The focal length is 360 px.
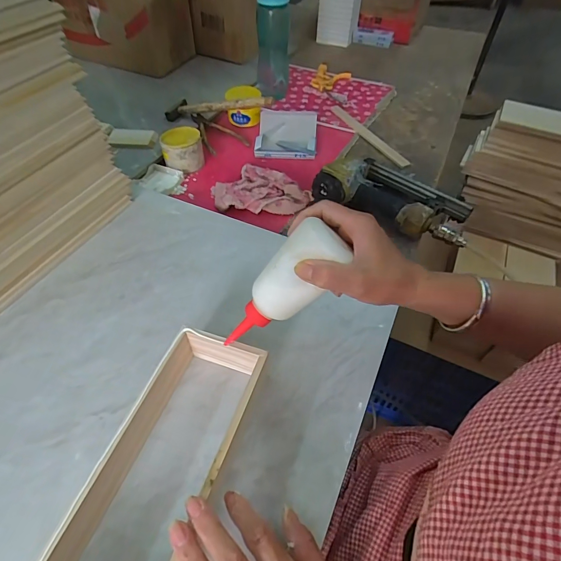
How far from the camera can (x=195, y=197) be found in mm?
667

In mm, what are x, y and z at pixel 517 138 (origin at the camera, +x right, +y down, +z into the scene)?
(501, -300, 751)

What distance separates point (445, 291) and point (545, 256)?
72.2 cm

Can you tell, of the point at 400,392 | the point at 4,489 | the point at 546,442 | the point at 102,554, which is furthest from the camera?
the point at 400,392

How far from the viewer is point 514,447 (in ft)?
0.572

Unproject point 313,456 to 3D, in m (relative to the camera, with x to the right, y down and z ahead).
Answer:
(0.034, 0.179, 0.362)

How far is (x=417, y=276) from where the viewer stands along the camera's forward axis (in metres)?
0.328

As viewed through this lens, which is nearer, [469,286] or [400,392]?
[469,286]

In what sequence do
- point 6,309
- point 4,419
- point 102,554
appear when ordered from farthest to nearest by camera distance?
1. point 6,309
2. point 4,419
3. point 102,554

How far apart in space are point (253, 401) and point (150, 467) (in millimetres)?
119

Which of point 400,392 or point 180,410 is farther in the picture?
point 400,392

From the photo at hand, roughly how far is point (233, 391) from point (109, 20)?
3.403 feet

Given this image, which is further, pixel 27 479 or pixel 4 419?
pixel 4 419

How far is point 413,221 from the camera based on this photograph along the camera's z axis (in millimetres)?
547

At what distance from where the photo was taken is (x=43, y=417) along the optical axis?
1.262 feet

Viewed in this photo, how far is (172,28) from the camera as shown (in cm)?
100.2

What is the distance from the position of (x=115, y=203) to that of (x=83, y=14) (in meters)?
0.714

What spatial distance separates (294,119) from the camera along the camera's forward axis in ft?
2.562

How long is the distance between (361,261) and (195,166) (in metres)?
0.514

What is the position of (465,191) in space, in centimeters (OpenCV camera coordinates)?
(44.5, -21.3, 85.4)

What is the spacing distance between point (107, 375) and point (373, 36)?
1.355 meters

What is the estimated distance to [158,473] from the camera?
35.0 cm

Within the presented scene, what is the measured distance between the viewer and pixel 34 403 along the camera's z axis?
39.4 centimetres
